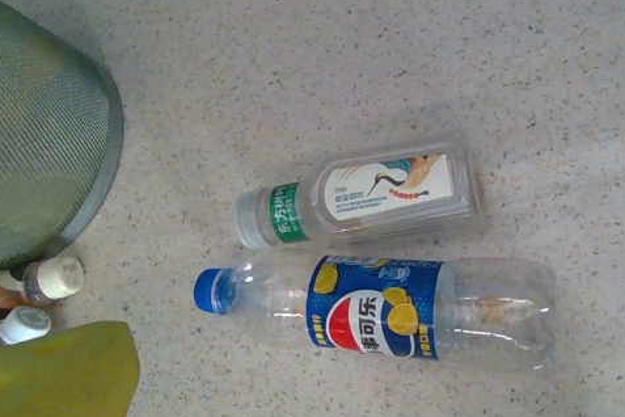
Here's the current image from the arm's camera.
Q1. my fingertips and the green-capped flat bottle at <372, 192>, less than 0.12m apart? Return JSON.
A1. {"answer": false}

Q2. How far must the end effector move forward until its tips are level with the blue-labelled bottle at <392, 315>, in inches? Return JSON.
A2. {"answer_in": 5.7}

